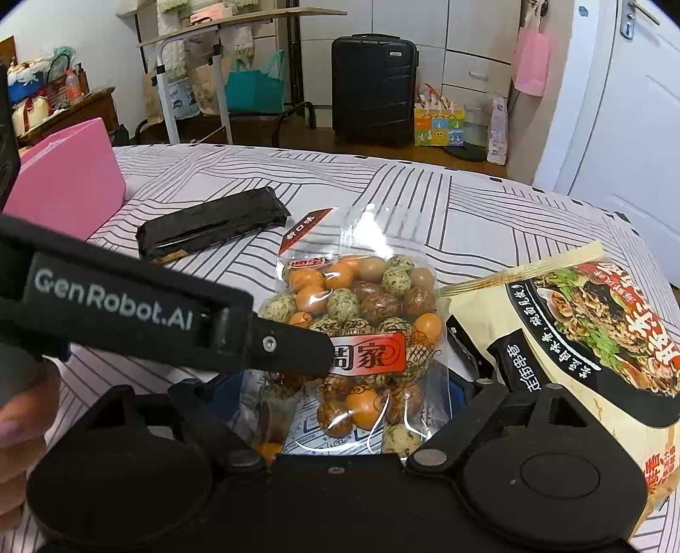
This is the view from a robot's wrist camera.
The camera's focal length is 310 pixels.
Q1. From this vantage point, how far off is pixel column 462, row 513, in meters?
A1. 0.042 meters.

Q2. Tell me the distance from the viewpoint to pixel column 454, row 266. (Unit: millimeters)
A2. 207 millimeters.

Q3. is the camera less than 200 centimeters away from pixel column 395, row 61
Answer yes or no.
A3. Yes.

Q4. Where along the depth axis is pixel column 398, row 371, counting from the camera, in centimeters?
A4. 12.3 centimeters.

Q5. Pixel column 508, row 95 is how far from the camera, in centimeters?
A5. 115.9 centimeters.

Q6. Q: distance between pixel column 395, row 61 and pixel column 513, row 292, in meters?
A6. 1.311 meters.

